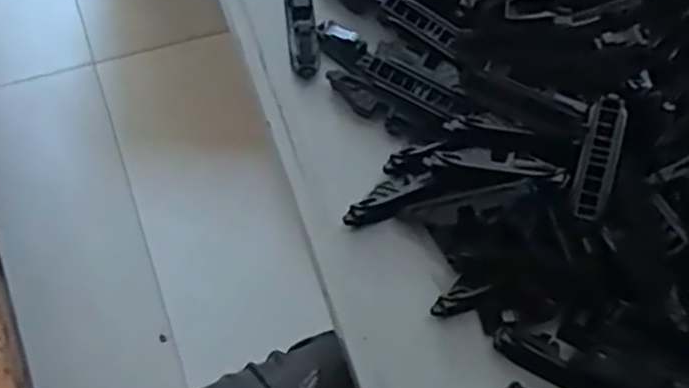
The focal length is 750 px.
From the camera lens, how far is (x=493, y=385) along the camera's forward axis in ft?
1.455

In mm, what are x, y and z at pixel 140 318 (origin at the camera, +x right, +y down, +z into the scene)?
(-285, 174, 1020)

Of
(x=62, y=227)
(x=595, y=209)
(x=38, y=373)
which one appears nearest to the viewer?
(x=595, y=209)

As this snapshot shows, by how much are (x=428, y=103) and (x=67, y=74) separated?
2.789 ft

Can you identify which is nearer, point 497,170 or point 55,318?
point 497,170

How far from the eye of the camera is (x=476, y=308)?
0.463 meters

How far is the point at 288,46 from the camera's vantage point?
52.5 centimetres

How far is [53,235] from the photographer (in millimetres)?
1065

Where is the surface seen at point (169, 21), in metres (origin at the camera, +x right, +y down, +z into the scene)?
(-0.322, -0.314, 1.378)

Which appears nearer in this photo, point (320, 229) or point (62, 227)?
point (320, 229)

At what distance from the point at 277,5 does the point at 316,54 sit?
0.183 feet

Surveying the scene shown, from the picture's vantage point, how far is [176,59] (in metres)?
1.165

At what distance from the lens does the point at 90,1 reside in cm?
129.1

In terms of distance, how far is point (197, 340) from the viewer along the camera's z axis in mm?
1016

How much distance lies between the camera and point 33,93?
1.162 metres

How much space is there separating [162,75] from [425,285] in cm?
80.4

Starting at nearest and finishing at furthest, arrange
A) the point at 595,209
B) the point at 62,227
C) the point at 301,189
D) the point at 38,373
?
the point at 595,209, the point at 301,189, the point at 38,373, the point at 62,227

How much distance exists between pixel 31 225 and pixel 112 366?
0.250 metres

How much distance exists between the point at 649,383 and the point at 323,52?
288mm

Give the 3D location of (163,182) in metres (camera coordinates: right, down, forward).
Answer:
(-0.275, -0.018, 1.126)

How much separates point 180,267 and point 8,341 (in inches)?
16.06

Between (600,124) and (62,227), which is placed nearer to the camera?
(600,124)

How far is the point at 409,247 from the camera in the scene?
1.576 feet
